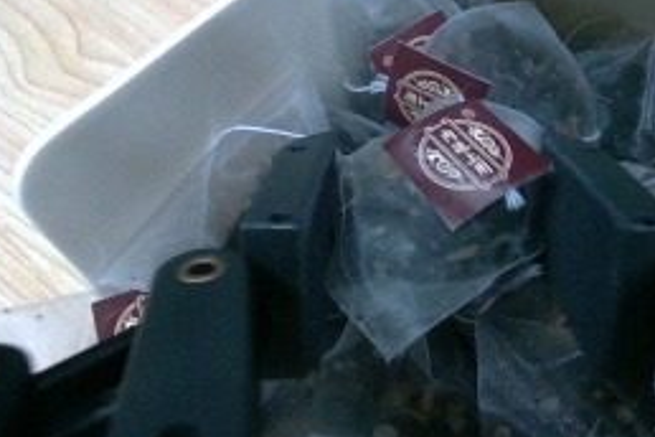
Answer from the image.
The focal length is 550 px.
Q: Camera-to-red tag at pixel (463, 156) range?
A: 8.0 centimetres
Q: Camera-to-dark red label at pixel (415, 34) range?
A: 12.0 centimetres
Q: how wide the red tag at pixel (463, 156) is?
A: 1.7 centimetres
